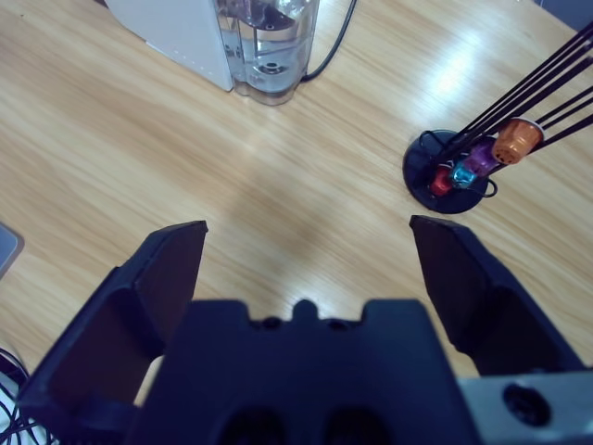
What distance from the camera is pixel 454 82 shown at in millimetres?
381

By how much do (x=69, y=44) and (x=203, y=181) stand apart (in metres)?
0.248

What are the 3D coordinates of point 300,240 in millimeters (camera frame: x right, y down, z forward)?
(-4, 6, 324)

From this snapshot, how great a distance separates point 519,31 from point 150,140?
55.7 cm

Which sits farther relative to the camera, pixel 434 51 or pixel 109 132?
pixel 434 51

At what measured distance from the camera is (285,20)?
0.772 feet

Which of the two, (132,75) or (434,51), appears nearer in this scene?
(132,75)

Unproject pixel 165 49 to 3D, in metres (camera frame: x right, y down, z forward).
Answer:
(-0.167, -0.225, 0.329)

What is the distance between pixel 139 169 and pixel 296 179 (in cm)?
18.1

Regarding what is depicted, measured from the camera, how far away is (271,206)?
0.327 metres

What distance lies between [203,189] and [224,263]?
0.297 ft

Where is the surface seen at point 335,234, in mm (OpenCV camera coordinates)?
(38, -2, 330)

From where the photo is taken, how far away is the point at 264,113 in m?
0.344

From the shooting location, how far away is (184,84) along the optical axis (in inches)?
13.31

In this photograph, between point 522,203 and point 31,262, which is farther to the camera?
point 522,203

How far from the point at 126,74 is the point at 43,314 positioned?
11.43 inches

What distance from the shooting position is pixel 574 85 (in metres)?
0.404

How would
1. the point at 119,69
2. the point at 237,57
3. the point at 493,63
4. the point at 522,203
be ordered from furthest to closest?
the point at 493,63 > the point at 522,203 > the point at 119,69 > the point at 237,57

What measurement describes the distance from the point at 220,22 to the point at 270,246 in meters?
0.220

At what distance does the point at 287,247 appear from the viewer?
32.1 centimetres

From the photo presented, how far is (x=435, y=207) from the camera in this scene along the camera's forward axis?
0.337m

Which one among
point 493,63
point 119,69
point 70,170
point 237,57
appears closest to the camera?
point 237,57

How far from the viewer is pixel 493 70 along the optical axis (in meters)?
0.391
